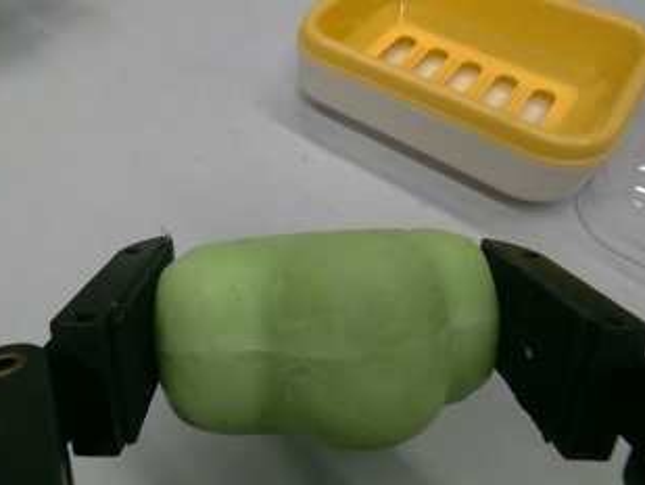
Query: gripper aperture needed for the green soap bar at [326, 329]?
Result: That'd be about 0.034 m.
